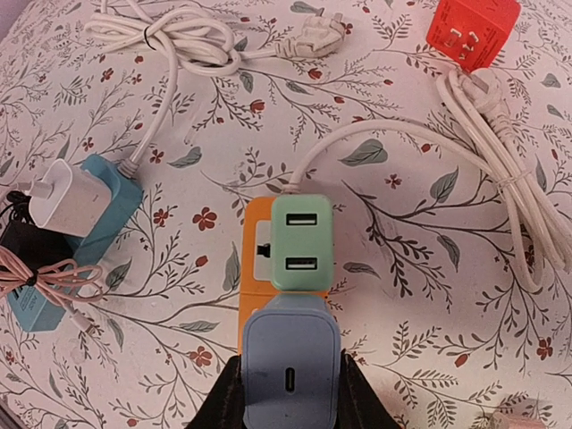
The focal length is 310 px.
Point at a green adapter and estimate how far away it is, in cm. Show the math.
Location: (302, 218)
Endpoints: (271, 243), (332, 243)
Size in the image = 332 - 271 = 61 px
True size ~ 2.5 cm
Depth = focal length * true size / size in the image = 310 * 2.5 / 61 = 12.7 cm
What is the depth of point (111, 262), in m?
0.207
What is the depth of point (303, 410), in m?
0.073
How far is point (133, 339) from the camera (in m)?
0.193
